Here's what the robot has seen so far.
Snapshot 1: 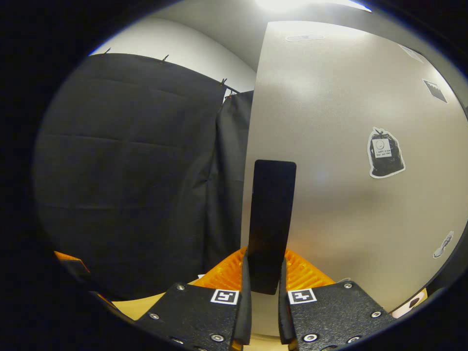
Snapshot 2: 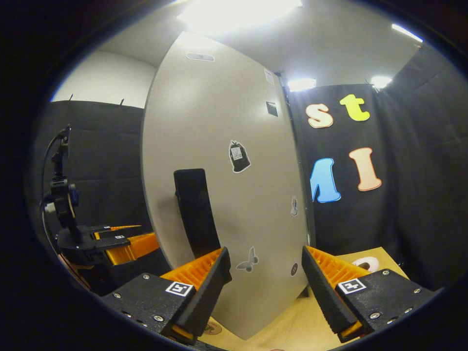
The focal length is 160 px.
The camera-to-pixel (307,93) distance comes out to 932 millimeters.
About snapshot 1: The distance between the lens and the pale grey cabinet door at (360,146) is 113 millimeters.
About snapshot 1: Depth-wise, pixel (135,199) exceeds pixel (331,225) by 446 millimeters.
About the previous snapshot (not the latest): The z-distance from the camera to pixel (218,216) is 822 millimeters.
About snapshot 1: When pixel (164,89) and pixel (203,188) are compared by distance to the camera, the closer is pixel (164,89).
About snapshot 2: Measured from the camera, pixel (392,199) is 543 millimeters away.
